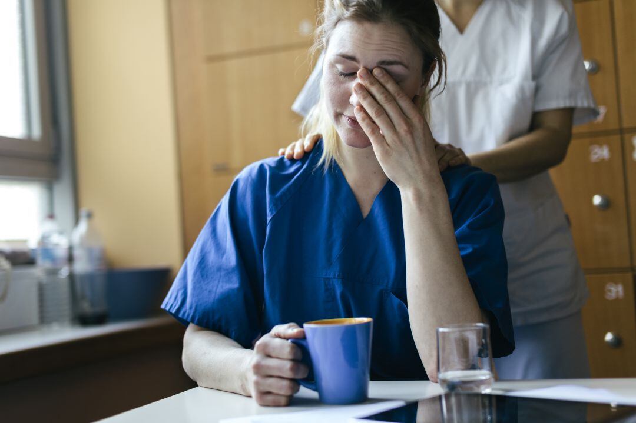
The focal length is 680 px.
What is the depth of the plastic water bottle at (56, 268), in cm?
235.4
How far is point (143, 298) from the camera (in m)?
2.400
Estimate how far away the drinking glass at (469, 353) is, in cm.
74.9
